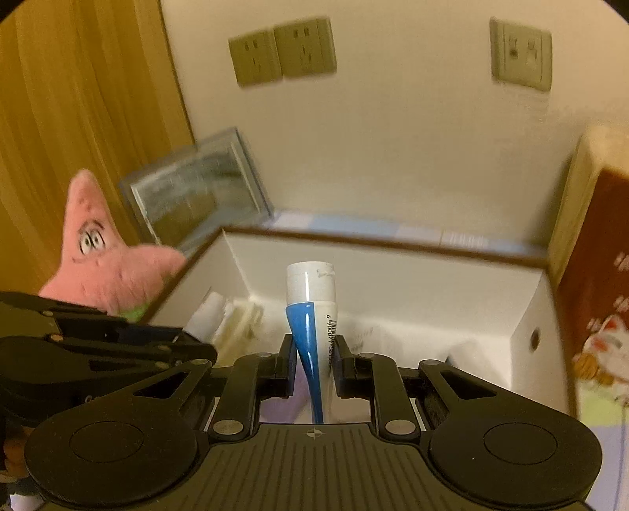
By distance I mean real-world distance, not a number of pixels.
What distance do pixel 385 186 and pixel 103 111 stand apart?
46.5 centimetres

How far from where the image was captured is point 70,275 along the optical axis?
26.8 cm

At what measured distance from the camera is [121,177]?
15.02 inches

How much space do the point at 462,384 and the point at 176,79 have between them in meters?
0.61

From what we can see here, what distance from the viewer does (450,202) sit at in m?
0.41

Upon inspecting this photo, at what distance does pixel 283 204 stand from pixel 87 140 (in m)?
0.37

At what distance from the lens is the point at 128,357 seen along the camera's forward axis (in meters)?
0.12

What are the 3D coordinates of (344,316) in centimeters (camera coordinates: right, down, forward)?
(3.6, 5.3, 34.5)

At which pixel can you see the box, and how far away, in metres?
[392,283], 0.284 metres

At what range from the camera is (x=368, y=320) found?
33.5 cm

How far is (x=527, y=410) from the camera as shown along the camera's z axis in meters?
0.05

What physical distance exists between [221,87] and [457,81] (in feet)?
1.23

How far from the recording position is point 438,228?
0.44m

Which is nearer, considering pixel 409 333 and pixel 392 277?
pixel 392 277

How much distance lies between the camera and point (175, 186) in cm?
42.4

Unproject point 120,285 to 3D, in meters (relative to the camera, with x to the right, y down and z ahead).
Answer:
(-0.229, 0.016, 0.293)

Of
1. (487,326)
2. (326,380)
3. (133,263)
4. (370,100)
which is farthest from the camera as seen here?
(370,100)

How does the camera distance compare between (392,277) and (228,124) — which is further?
(228,124)
